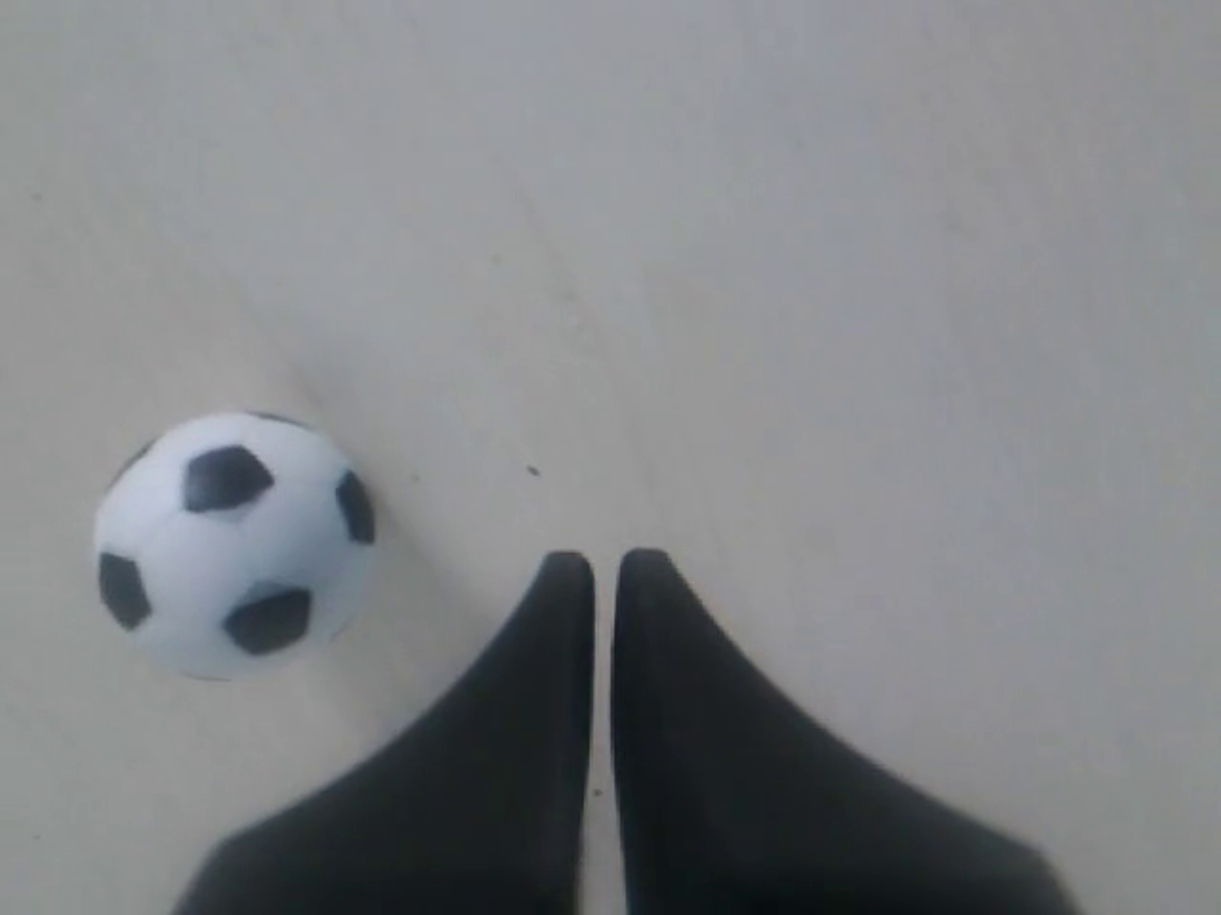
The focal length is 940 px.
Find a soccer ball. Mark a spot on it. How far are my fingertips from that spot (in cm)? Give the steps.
Where the fingertips would meet: pixel (619, 665), depth ≈ 12.0 cm
Soccer ball: pixel (235, 544), depth ≈ 11.5 cm
Ahead = object depth − fingertip depth = 11.5 − 12.0 = -0.5 cm
Right of the fingertips ≈ -4.7 cm
Down from the fingertips ≈ -1.6 cm
Straight-line distance = √(ahead² + right² + down²) = √((-0.5)² + (-4.7)² + (-1.6)²) = 5.0 cm
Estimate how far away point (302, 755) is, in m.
0.173
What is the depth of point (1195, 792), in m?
0.149
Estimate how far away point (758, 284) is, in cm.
12.7
